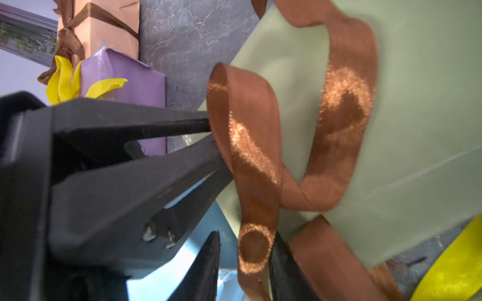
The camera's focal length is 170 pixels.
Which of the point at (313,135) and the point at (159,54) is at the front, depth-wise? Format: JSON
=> {"answer": "point at (313,135)"}
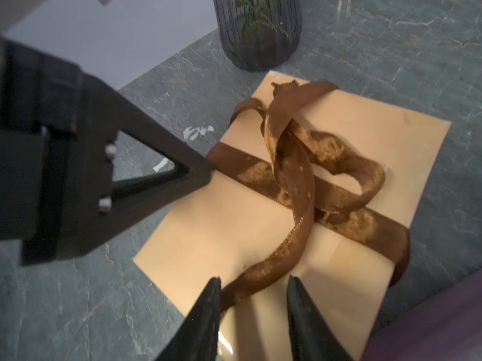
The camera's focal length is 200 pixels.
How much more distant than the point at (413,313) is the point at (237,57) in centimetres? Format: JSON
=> {"answer_cm": 12.1}
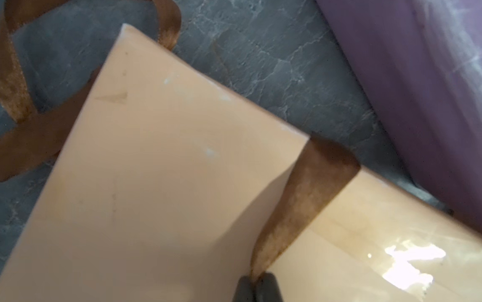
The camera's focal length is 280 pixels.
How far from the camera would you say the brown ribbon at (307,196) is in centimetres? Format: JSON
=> {"answer_cm": 9.3}
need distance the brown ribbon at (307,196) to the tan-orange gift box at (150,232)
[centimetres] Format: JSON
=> {"answer_cm": 5.4}
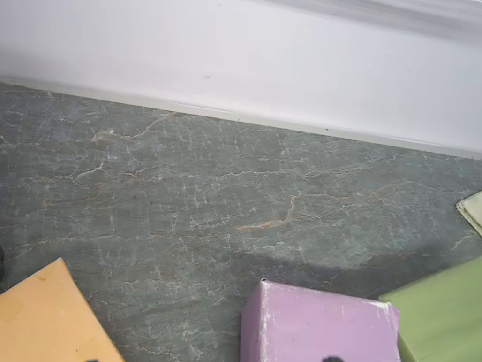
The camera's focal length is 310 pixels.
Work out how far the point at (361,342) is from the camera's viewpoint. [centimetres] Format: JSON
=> {"answer_cm": 29.3}
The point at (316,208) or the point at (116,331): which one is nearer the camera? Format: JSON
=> {"answer": "point at (116,331)"}
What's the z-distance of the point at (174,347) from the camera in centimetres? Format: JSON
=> {"answer_cm": 31.6}
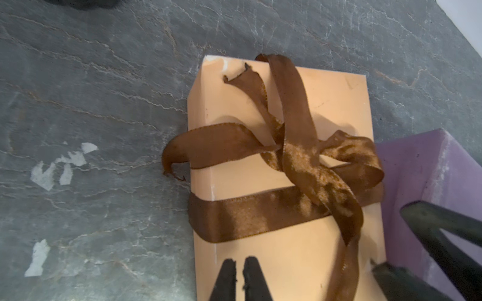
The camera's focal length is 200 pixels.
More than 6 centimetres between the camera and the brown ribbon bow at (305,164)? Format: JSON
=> {"answer": true}
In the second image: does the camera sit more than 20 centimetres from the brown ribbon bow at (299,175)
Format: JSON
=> {"answer": false}
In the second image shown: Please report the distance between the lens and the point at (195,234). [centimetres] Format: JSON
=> {"answer_cm": 12.4}
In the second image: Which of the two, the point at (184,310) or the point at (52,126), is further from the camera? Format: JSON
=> {"answer": "point at (184,310)"}
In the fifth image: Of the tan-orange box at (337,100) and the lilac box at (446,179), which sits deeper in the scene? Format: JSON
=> {"answer": "lilac box"}
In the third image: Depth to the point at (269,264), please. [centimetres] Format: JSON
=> {"answer_cm": 9.5}
